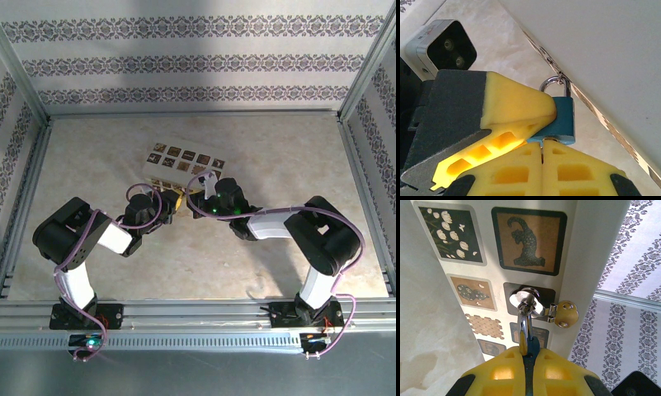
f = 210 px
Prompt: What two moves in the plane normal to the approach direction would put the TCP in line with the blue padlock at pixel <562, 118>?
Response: right 0.4 inches; up 0.2 inches

